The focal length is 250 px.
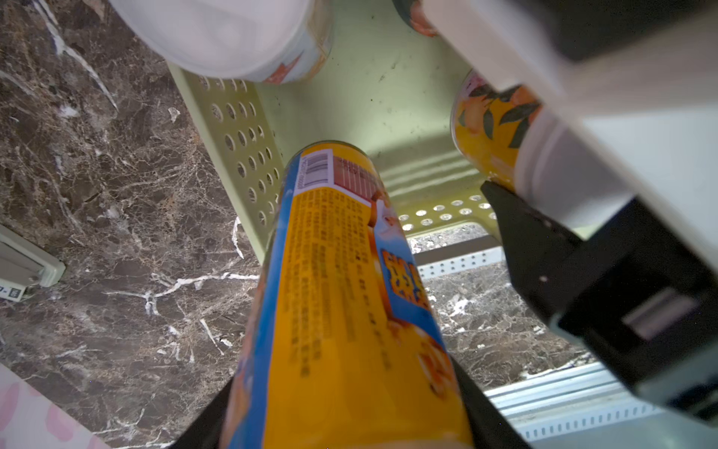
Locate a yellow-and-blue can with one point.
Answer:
(341, 272)

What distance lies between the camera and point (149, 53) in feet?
0.601

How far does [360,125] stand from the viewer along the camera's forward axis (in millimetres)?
201

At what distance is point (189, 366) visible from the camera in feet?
1.025

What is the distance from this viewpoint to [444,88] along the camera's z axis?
190 millimetres

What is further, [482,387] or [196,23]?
[482,387]

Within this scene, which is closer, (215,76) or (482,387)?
(215,76)

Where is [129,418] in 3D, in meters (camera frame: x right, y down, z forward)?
(-0.312, 0.257, 0.353)

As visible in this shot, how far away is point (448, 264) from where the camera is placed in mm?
157

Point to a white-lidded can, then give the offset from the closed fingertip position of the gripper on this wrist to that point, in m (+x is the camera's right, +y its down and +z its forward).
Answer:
[226,34], offset (-0.040, -0.107, -0.015)

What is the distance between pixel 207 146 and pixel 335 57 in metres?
0.113

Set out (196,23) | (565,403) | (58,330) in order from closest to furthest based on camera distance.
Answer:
1. (196,23)
2. (58,330)
3. (565,403)

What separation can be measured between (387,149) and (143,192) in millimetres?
219

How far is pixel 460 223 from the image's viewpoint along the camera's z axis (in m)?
0.195

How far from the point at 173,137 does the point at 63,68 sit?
0.273 feet

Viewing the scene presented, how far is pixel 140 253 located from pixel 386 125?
0.261 metres

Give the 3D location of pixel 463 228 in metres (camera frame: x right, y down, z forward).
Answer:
(0.105, 0.003, 0.233)

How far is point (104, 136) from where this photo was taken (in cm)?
20.5

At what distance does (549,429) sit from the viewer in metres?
0.368
